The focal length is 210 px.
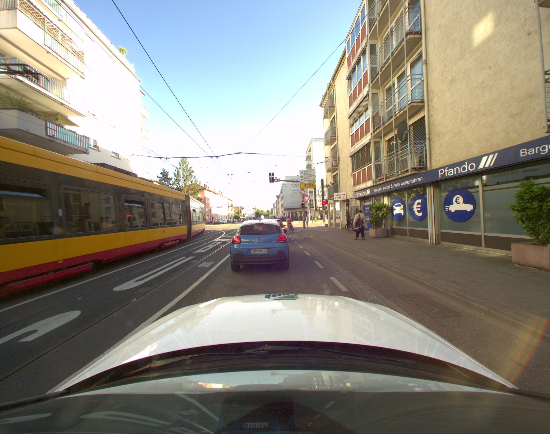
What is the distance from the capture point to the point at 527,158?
4827 millimetres

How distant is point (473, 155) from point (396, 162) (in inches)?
123

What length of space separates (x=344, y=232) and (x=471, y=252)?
890 centimetres

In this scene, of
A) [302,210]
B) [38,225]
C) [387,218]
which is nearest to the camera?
[38,225]

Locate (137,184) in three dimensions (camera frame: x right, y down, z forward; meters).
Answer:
(-5.67, -1.24, 8.24)

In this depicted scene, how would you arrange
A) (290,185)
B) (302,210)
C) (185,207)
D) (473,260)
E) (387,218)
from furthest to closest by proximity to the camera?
(290,185) → (302,210) → (185,207) → (387,218) → (473,260)

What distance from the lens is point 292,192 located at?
2920 inches

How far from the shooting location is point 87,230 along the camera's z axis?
5.86 meters

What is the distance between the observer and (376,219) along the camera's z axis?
37.0 feet

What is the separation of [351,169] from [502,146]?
900 centimetres

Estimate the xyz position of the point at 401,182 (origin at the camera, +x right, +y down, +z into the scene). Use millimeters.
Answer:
(5616, -1500, 9385)

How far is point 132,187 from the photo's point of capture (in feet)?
26.1

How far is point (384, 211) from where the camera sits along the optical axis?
1114cm

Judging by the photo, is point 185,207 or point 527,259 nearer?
point 527,259

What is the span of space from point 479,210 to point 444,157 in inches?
92.3

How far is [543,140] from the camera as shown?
4525 mm

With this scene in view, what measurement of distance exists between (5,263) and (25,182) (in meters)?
1.67

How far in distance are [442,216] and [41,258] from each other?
480 inches

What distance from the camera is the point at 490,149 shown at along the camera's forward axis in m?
6.07

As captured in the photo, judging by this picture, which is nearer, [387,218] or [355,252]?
[355,252]

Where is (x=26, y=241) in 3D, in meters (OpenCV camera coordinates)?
(-5.24, 0.52, 4.27)

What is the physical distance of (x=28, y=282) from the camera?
14.4 feet

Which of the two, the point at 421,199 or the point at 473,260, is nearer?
the point at 473,260
